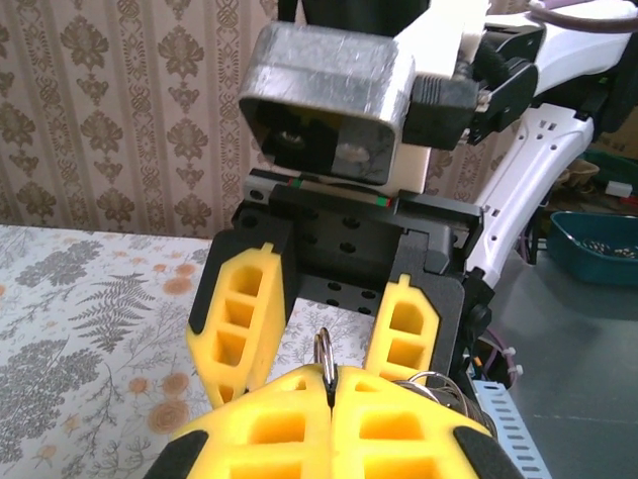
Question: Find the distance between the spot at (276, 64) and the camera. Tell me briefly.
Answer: Seen from the camera, the spot at (276, 64) lies at a depth of 96 mm.

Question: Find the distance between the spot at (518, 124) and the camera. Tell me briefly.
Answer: Seen from the camera, the spot at (518, 124) lies at a depth of 623 mm.

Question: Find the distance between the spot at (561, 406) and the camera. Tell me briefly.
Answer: Seen from the camera, the spot at (561, 406) lies at a depth of 455 mm.

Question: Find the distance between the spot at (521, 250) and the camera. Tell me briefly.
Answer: Seen from the camera, the spot at (521, 250) lies at a depth of 739 mm.

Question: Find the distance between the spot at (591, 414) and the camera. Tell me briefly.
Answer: Seen from the camera, the spot at (591, 414) lies at a depth of 448 mm.

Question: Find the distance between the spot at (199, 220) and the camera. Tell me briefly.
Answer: Seen from the camera, the spot at (199, 220) lies at a depth of 741 mm.

